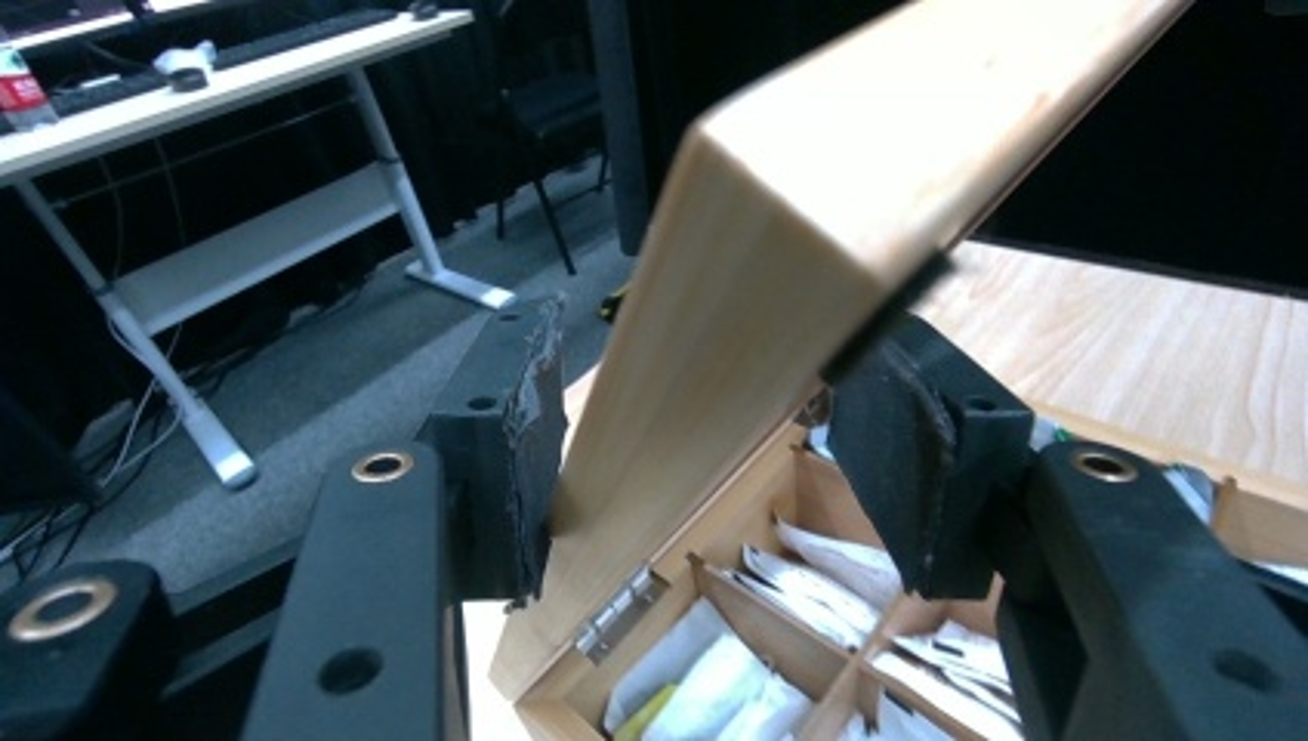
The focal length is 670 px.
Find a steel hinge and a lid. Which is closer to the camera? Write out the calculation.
Steel hinge: at (612, 625), depth ~ 23.8 cm
Lid: at (828, 226), depth ~ 4.7 cm
Comparison: 4.7 < 23.8
Closer: lid
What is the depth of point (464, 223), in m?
2.429
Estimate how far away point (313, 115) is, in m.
1.857
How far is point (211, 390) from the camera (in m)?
1.796
